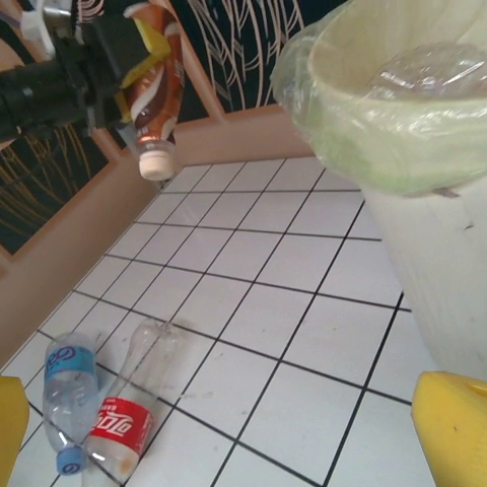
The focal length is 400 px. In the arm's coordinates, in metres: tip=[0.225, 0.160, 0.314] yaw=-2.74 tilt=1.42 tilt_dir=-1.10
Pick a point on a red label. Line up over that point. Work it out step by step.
Red label: at (125, 421)
Where the gripper would land: below the picture
Offset right in the picture ≈ -0.233 m
Offset up in the picture ≈ 0.187 m
Picture right, in the arm's axes = (cos(yaw), sin(yaw)) = (cos(-2.74), sin(-2.74)) = (-0.920, -0.391)
Picture up, in the arm's axes = (-sin(yaw), cos(yaw)) = (0.391, -0.920)
Move = offset right · picture right + offset up · picture up = -0.233 · (-0.920, -0.391) + 0.187 · (0.391, -0.920) = (0.287, -0.081) m
New position = tip + move = (0.225, 0.160) + (0.287, -0.081) = (0.512, 0.079) m
Distance to move = √(0.287² + (-0.081)²) = 0.298 m
Already lined up (within 0.02 m)? 0.298 ≥ 0.02, so no
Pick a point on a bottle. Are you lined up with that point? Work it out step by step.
Bottle: at (116, 441)
Where the gripper would land: below the picture
Offset right in the picture ≈ -0.242 m
Offset up in the picture ≈ 0.168 m
Picture right, in the arm's axes = (cos(yaw), sin(yaw)) = (cos(-2.74), sin(-2.74)) = (-0.920, -0.391)
Picture up, in the arm's axes = (-sin(yaw), cos(yaw)) = (0.391, -0.920)
Move = offset right · picture right + offset up · picture up = -0.242 · (-0.920, -0.391) + 0.168 · (0.391, -0.920) = (0.288, -0.060) m
New position = tip + move = (0.225, 0.160) + (0.288, -0.060) = (0.513, 0.100) m
Distance to move = √(0.288² + (-0.060)²) = 0.294 m
Lined up (within 0.02 m)? 0.294 ≥ 0.02, so no
